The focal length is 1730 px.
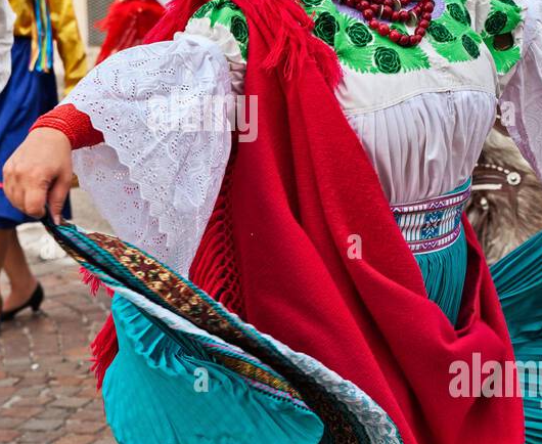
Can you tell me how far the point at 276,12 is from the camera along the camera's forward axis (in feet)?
10.6

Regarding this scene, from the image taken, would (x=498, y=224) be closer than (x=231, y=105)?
No

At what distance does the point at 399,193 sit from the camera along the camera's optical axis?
335 cm

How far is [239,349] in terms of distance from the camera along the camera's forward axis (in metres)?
2.96

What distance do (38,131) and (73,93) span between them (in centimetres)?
13

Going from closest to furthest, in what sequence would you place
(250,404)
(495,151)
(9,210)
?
1. (250,404)
2. (495,151)
3. (9,210)

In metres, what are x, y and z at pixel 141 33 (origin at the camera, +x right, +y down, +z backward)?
(-0.54, -0.79, -7.25)

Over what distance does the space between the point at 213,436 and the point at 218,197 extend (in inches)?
18.4

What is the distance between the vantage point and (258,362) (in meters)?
2.95

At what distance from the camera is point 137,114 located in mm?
3043

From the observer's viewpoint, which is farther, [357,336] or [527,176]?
[527,176]

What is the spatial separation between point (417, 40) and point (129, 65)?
63 centimetres

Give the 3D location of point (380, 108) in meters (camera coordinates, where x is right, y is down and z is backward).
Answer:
(0.21, -0.21, -3.29)

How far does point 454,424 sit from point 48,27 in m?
4.55

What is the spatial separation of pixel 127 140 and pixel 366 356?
0.60 meters

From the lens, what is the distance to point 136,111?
3.04 m

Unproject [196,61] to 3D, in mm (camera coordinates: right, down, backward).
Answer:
(-134, -290, -3136)

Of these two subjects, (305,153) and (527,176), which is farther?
(527,176)

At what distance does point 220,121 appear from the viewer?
3141 millimetres

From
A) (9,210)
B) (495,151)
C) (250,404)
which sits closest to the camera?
(250,404)

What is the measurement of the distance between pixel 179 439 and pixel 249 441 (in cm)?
14

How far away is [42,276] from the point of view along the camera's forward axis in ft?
27.3

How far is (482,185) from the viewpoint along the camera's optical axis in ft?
17.5
